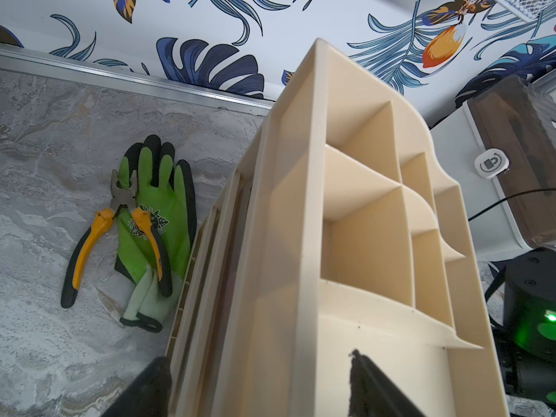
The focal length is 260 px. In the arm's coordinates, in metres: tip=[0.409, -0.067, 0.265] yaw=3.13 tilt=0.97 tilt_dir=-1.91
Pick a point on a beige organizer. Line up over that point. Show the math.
Beige organizer: at (319, 239)
Spot straight below the gripper: (262, 371)
Gap right in the image ≈ 0.011 m
Gap up in the image ≈ 0.040 m
Image right, in the arm's axes = (cos(yaw), sin(yaw)) = (cos(3.13), sin(3.13)) = (-1.000, 0.012)
Image up, in the arm's axes = (-sin(yaw), cos(yaw)) = (-0.012, -1.000)
Move = gap right × image right + gap up × image up = 0.011 × (-1.000, 0.012) + 0.040 × (-0.012, -1.000) = (-0.011, -0.040) m
Goal = tip + move = (0.409, -0.067) + (-0.011, -0.040) = (0.398, -0.107) m
Distance to move = √((-0.011)² + (-0.040)²) = 0.041 m
Lined up before the move (within 0.02 m)? 0.041 ≥ 0.02, so no
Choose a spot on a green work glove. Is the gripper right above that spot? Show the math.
Green work glove: at (164, 180)
Spot straight below the gripper: (262, 371)
Gap right in the image ≈ -0.037 m
Gap up in the image ≈ 0.202 m
Image right, in the arm's axes = (cos(yaw), sin(yaw)) = (cos(3.13), sin(3.13)) = (-1.000, 0.012)
Image up, in the arm's axes = (-sin(yaw), cos(yaw)) = (-0.012, -1.000)
Move = gap right × image right + gap up × image up = -0.037 × (-1.000, 0.012) + 0.202 × (-0.012, -1.000) = (0.035, -0.202) m
Goal = tip + move = (0.409, -0.067) + (0.035, -0.202) = (0.444, -0.269) m
Distance to move = √(0.035² + (-0.202)²) = 0.205 m
Lined up (within 0.02 m)? 0.205 ≥ 0.02, so no
